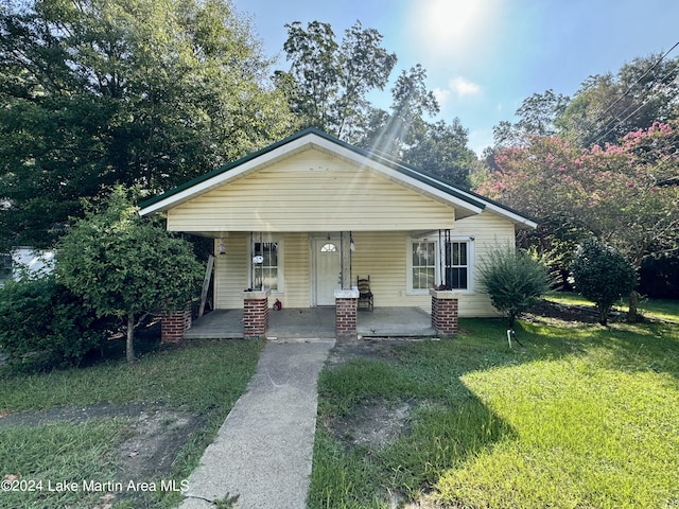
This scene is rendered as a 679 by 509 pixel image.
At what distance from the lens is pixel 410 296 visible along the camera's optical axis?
9.70 m

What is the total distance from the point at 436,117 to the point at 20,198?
82.0 feet

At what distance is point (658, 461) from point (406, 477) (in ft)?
8.01

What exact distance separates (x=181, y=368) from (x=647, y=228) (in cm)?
1238

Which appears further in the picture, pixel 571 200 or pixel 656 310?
pixel 656 310

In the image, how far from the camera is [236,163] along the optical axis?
21.2 feet

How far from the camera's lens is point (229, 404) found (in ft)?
13.0

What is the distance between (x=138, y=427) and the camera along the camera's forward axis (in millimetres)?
3525

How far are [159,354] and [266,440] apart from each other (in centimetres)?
401

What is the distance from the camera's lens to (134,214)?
20.8 ft

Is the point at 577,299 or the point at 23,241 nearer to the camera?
the point at 23,241

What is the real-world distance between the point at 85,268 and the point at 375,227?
17.3 ft

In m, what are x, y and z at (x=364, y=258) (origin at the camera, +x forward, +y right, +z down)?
(9.68, 0.78, 0.12)

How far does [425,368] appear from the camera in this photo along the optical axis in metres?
5.19

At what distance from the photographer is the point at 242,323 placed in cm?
779

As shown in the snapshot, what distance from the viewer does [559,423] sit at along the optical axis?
348 centimetres

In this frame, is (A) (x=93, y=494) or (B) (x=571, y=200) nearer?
(A) (x=93, y=494)

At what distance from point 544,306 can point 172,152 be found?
13.8 meters

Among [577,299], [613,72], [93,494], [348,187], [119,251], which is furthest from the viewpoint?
[613,72]

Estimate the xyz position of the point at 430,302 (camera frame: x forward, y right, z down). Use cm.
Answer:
(966, 285, 151)

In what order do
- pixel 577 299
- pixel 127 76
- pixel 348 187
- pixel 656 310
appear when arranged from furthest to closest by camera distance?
1. pixel 577 299
2. pixel 656 310
3. pixel 127 76
4. pixel 348 187

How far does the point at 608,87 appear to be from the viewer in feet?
69.7

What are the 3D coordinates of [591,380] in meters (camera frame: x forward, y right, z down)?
(4.77, 3.90, 1.95)
